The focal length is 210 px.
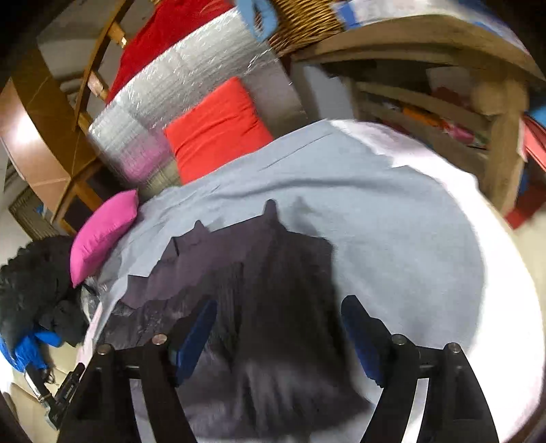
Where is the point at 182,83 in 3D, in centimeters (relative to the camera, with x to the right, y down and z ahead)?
(-40.4, -66.9, 64.2)

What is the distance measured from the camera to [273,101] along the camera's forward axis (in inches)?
30.30

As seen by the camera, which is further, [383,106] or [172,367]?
[383,106]

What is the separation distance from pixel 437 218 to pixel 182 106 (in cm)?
98.5

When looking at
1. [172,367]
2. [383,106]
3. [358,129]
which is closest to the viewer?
[172,367]

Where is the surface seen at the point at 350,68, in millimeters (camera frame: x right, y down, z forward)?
(316, -734, 631)

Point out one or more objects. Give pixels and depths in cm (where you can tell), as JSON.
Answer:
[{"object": "sheet", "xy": [392, 238], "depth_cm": 22.9}, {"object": "wicker basket", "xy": [307, 24]}]

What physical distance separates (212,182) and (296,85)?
59.5 cm

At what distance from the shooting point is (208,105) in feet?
2.28

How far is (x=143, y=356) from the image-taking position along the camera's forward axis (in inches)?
2.32

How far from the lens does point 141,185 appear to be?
96.4cm

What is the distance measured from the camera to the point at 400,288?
0.19m

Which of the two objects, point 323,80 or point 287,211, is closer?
point 287,211

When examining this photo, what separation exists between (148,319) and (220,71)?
0.91m

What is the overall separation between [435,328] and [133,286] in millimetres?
523

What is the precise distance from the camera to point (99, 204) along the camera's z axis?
30.06 inches

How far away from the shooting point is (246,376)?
152mm

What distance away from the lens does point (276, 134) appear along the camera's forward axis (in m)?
0.89
